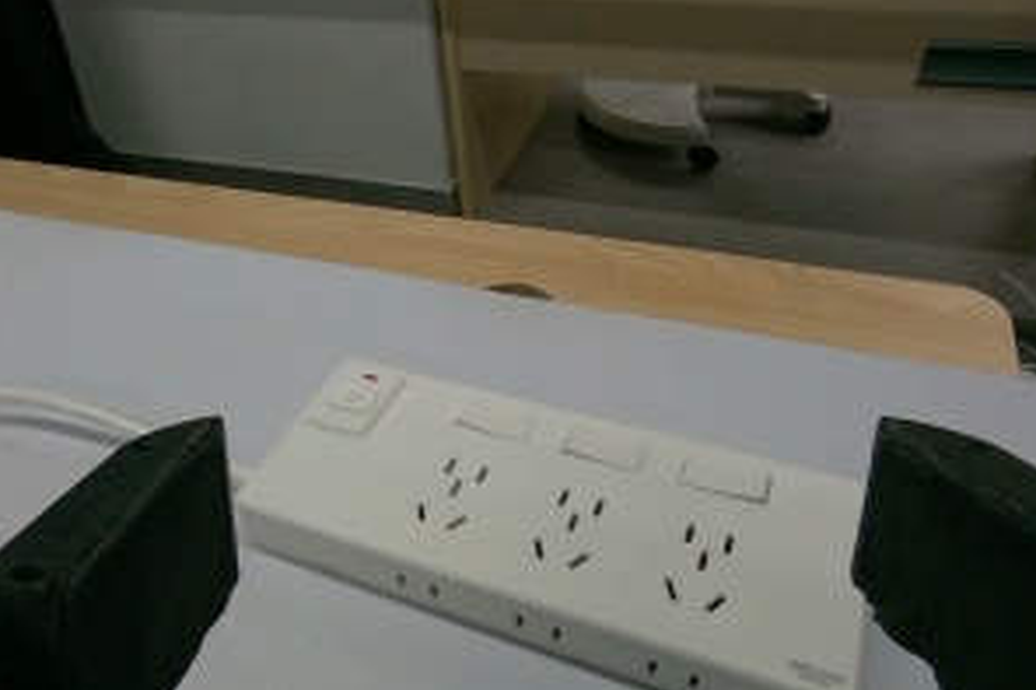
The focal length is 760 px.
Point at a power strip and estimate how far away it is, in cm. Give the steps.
Position in the image: (642, 551)
Endpoints: (287, 430), (861, 622)
Size in pixels = √((861 - 287)² + (622 - 430)²) = 605 px
Actual size ≈ 21.0 cm
Depth = focal length · actual size / size in pixels = 760 · 21.0 / 605 = 26.4 cm
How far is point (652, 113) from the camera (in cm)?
174.3
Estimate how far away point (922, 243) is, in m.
1.484
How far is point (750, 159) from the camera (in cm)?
179.0
